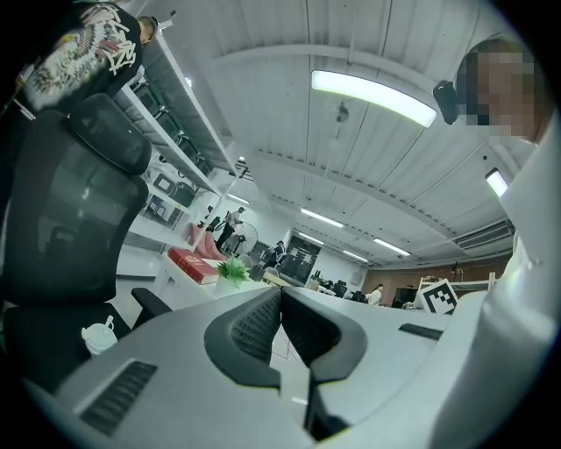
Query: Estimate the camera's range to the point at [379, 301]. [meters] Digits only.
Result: 3.211
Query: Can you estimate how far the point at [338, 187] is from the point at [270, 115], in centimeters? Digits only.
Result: 199.5
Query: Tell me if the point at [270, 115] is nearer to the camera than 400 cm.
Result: yes
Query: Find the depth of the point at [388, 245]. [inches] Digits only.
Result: 121.7
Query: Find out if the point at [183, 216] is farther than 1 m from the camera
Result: yes
